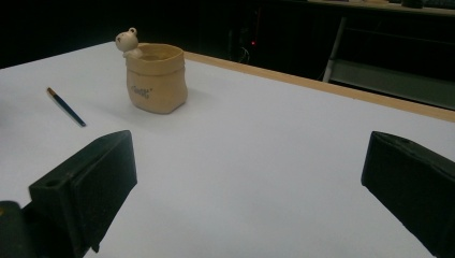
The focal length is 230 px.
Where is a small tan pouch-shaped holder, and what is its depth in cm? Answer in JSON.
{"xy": [156, 71], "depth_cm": 28.9}
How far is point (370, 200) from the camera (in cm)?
21.2
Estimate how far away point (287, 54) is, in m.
1.694
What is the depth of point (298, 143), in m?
0.281
